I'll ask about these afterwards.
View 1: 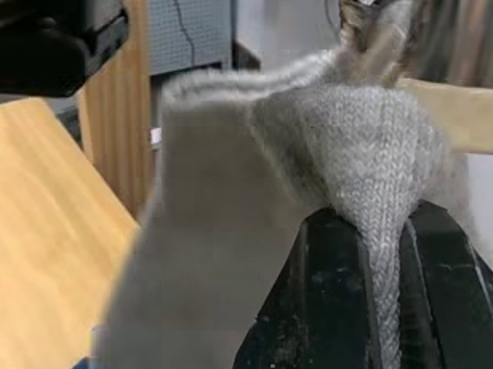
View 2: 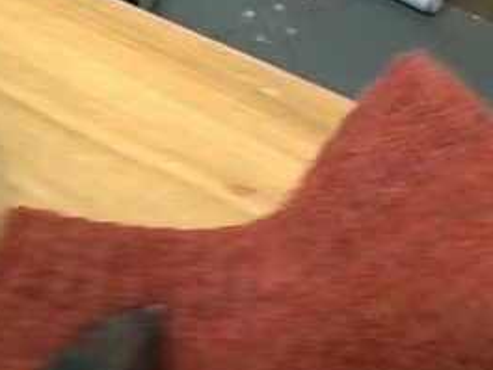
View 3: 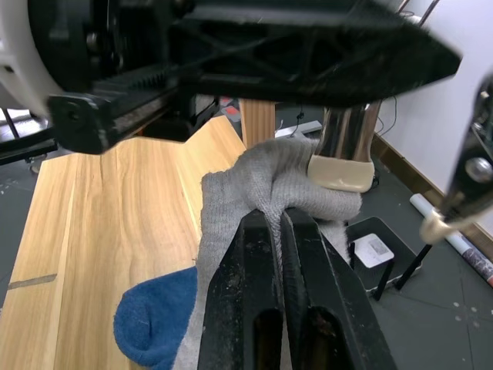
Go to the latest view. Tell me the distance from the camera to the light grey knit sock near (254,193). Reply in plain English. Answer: I'd say 10.1 cm.
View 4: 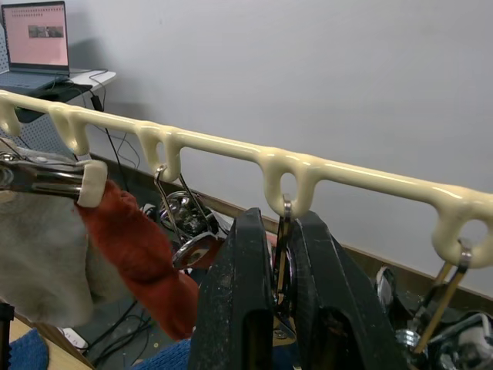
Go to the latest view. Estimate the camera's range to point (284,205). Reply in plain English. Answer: Roughly 8.8 cm from the viewpoint.
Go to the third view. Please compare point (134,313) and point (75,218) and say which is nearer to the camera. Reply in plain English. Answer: It's point (134,313).
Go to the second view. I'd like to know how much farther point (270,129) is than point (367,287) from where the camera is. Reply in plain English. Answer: 3.6 cm behind.
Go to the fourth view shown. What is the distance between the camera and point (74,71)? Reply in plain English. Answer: Around 100.6 cm.
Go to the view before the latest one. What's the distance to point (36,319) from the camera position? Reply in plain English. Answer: Approximately 25.4 cm.
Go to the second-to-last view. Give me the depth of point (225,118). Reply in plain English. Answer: Around 47.1 cm.
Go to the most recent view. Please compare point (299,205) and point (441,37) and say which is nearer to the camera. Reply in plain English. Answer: Point (299,205) is nearer the lens.
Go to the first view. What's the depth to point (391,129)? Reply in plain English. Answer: Estimated at 8.8 cm.
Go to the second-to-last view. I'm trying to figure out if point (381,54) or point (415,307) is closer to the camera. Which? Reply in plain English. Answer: Looks like point (381,54).
